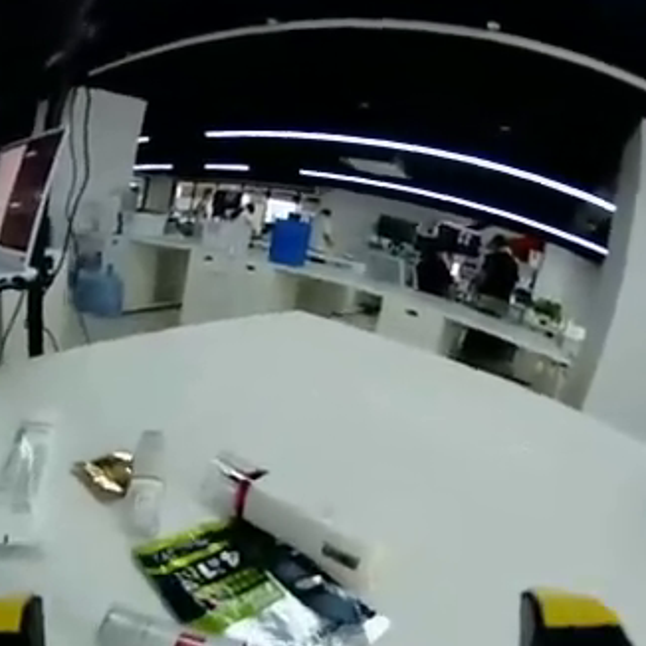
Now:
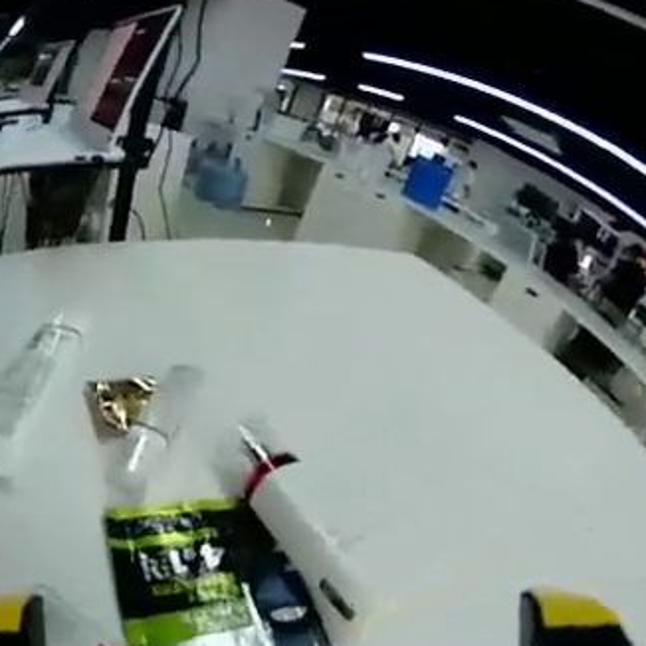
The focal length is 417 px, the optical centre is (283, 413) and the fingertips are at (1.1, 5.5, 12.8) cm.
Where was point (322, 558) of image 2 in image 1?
[316, 530]
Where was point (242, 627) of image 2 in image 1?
[277, 600]
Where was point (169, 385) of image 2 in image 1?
[145, 448]
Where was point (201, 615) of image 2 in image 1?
[241, 601]
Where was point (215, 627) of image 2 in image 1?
[255, 606]
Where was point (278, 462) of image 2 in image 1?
[254, 477]
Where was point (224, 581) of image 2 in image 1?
[249, 573]
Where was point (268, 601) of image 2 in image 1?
[289, 577]
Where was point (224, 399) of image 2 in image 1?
[190, 450]
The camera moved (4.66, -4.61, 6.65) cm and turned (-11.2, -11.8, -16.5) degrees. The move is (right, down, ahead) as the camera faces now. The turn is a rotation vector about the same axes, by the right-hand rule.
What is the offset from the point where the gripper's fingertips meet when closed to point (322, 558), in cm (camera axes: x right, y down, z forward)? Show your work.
In image 1: (316, 530)
Lens distortion: small
Without the rotation = (316, 530) rotated by (11.2, 11.8, 16.5) degrees = (378, 465)
Disparity in y = 465 - 558 = -93 px
Pixels from centre = 465 - 413 = 52 px
Depth = (focal length * move down - pixels from centre * move ahead) / disparity = (417 * (-4.61) - 52 * 6.65) / (-93) = (-1922.37 - 345.8) / (-93) = -2268.17 / (-93) = 24.4 cm
Right of the camera ~ 2.4 cm
Down from the camera ~ 8.9 cm
From the fingertips = (right, down, depth) - fingertips = (2.4, 8.9, 24.4) - (1.1, 5.5, 12.8) = (1.3, 3.4, 11.6) cm
Is that point where the fingertips would close? no
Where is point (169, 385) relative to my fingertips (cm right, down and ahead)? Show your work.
In image 1: (145, 448)
Lens distortion: small
Without the rotation = (145, 448) rotated by (11.2, 11.8, 16.5) degrees = (241, 340)
Disparity in x = 241 - 169 = 72 px
Pixels from centre = 241 - 283 = -42 px
Depth = (focal length * move right - pixels from centre * move ahead) / disparity = (417 * 4.66 - (-42) * 6.65) / 72 = (1943.22 - (-279.3)) / 72 = 2222.52 / 72 = 30.9 cm
Right of the camera ~ -8.6 cm
Down from the camera ~ -2.1 cm
From the fingertips = (right, down, depth) - fingertips = (-8.6, -2.1, 30.9) - (1.1, 5.5, 12.8) = (-9.7, -7.6, 18.1) cm
Is that point where the fingertips would close? no
